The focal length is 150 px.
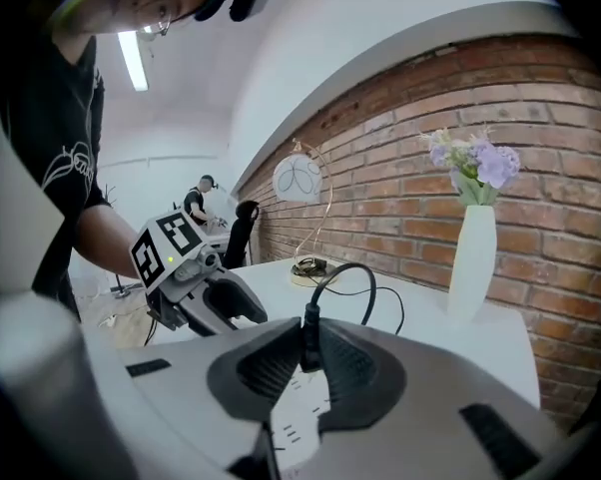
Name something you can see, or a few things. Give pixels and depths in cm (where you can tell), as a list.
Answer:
- cord [373,287]
- power strip [300,414]
- black plug [308,342]: 10.1 cm

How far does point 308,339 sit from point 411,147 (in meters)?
0.511

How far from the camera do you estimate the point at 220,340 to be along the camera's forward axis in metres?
0.061

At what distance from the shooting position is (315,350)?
9.8cm

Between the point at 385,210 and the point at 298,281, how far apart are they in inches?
13.74

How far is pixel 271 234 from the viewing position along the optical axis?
1.283 metres

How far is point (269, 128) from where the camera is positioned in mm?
805

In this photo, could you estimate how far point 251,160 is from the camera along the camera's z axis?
116.4cm

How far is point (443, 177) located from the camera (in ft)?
0.890

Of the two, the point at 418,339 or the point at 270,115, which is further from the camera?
the point at 270,115

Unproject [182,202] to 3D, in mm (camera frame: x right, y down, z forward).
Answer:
(-2019, -656, 2200)

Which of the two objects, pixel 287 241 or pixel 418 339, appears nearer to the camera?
pixel 418 339

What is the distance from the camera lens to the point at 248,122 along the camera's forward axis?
125.0 cm

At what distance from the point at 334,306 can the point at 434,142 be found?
365 millimetres

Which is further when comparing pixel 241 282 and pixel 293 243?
pixel 293 243

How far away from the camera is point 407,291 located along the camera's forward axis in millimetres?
320

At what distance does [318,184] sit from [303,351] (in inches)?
13.92

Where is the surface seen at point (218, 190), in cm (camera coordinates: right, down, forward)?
(-146.2, -88.8, 245.7)
